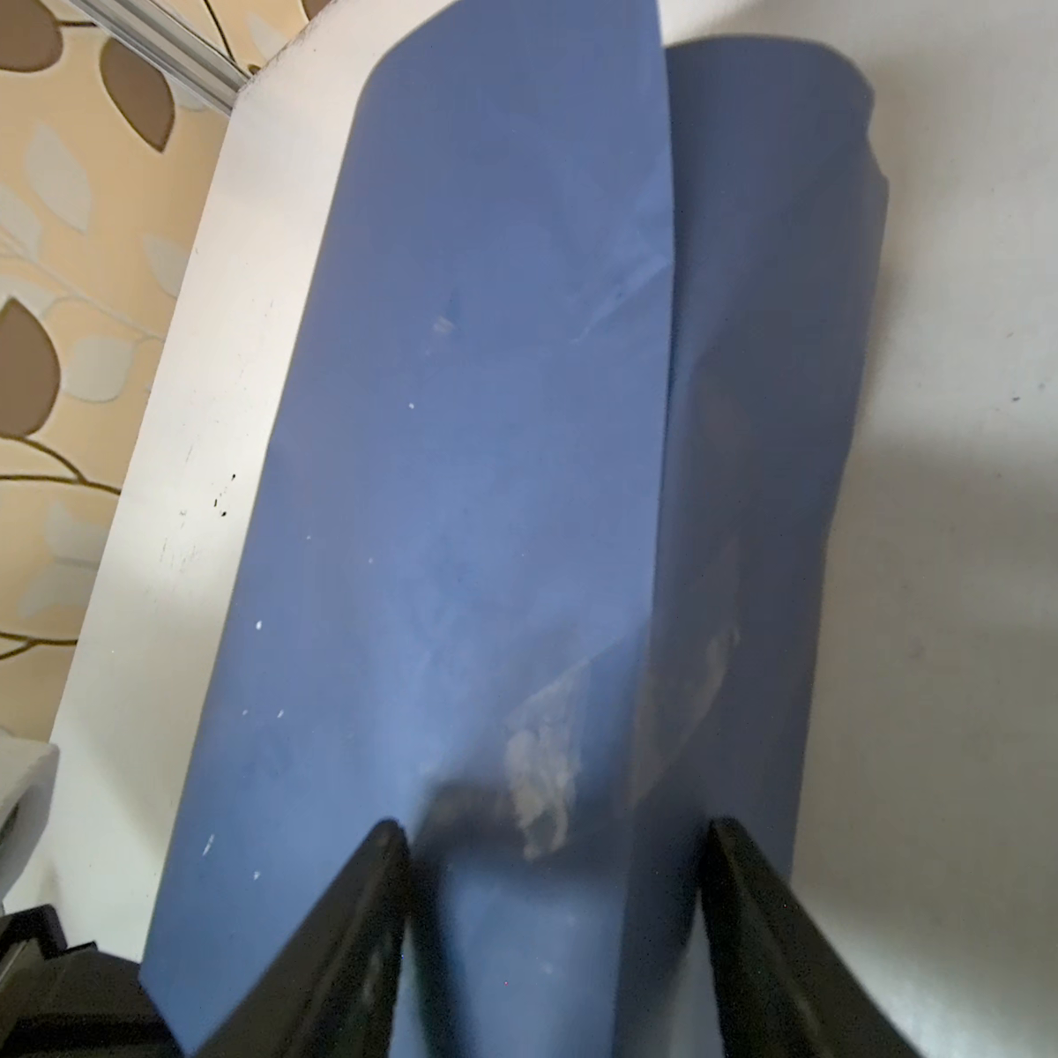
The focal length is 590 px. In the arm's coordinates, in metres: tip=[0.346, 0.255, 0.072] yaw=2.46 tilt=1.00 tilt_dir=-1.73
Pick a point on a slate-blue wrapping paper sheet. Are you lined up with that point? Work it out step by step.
Slate-blue wrapping paper sheet: at (517, 663)
Spot straight below the gripper: (549, 852)
Error right in the image ≈ 0.002 m
Error up in the image ≈ 0.026 m
Image right, in the arm's axes = (cos(yaw), sin(yaw)) = (cos(2.46), sin(2.46)) = (-0.777, 0.630)
Image up, in the arm's axes = (-sin(yaw), cos(yaw)) = (-0.630, -0.777)
Move = error right × image right + error up × image up = 0.002 × (-0.777, 0.630) + 0.026 × (-0.630, -0.777) = (-0.018, -0.019) m
Goal = tip + move = (0.346, 0.255) + (-0.018, -0.019) = (0.328, 0.236) m
Length of the move = √((-0.018)² + (-0.019)²) = 0.026 m
Lined up (within 0.02 m)? 0.026 ≥ 0.02, so no
